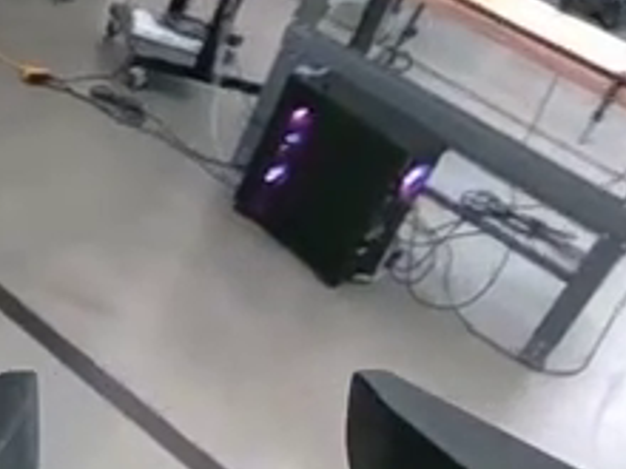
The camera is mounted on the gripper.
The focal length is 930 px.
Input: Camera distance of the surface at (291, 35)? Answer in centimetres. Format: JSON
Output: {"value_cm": 308.7}
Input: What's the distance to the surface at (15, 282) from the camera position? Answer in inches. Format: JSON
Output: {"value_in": 86.2}
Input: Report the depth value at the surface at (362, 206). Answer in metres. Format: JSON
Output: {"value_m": 2.802}
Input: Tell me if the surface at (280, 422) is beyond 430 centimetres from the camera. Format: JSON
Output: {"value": false}
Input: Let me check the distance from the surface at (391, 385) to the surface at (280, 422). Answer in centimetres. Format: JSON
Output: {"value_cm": 215.3}
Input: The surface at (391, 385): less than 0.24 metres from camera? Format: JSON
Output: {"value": true}
